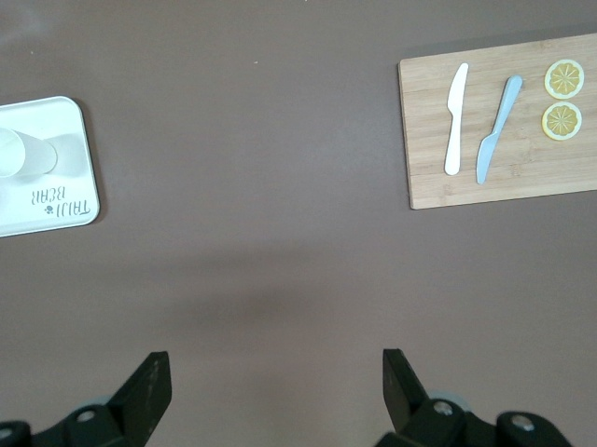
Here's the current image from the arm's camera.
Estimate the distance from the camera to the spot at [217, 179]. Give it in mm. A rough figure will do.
612

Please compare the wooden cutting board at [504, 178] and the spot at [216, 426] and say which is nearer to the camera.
wooden cutting board at [504, 178]

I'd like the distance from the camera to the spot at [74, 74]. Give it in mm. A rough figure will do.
607

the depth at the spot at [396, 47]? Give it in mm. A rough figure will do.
575

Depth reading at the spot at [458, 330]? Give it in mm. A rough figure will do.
615

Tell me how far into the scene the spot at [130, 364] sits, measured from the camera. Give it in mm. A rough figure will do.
654

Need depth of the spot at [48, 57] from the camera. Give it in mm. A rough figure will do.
606

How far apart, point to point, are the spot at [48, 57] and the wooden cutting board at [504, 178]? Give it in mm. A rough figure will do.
781

